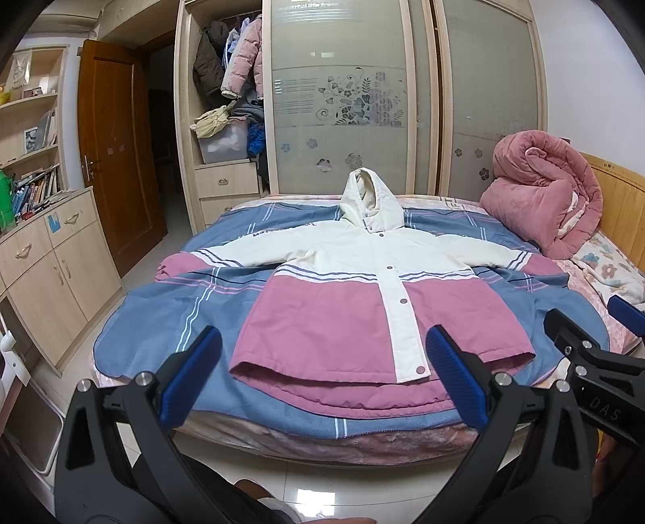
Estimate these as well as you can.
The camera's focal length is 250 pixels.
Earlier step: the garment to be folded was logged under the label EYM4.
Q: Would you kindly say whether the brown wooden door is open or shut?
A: The brown wooden door is open.
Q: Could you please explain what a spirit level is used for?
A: A spirit level is used to check whether a surface is horizontal or vertical.
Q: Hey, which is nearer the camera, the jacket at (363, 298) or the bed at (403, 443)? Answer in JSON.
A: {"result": "bed"}
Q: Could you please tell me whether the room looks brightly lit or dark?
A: The room looks brightly lit.
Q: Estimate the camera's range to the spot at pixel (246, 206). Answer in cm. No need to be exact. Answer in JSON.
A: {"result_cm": 110}
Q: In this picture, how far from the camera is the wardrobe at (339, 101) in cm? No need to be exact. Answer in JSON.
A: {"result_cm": 113}
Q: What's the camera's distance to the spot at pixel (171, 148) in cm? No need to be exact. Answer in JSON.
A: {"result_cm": 262}
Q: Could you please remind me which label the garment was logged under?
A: Label EYM4.
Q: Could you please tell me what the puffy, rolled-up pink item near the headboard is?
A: It appears to be a thick pink quilt or comforter.
